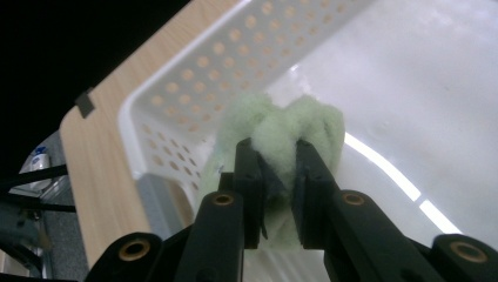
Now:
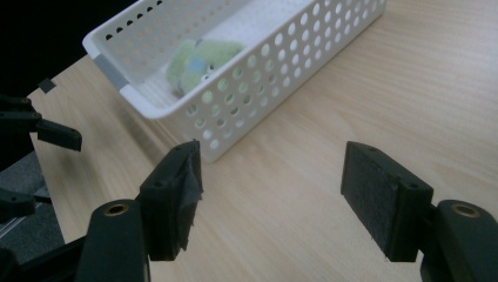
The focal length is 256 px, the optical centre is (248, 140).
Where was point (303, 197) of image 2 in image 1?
out of view
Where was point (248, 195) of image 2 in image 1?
out of view
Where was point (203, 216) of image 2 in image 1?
out of view
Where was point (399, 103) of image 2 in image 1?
out of view
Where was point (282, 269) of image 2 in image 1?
out of view
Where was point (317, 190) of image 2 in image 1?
out of view
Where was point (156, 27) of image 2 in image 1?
[225, 70]
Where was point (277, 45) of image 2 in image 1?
out of view
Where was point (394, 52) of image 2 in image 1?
out of view
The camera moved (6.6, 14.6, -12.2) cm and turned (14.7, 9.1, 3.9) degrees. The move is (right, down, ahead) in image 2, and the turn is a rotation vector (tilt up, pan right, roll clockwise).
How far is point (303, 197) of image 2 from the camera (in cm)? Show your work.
Same point in image 1: out of view, so can't triangulate
Estimated depth: about 19.7 cm
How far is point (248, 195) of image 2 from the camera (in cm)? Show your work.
Same point in image 1: out of view, so can't triangulate
Estimated depth: about 21.1 cm
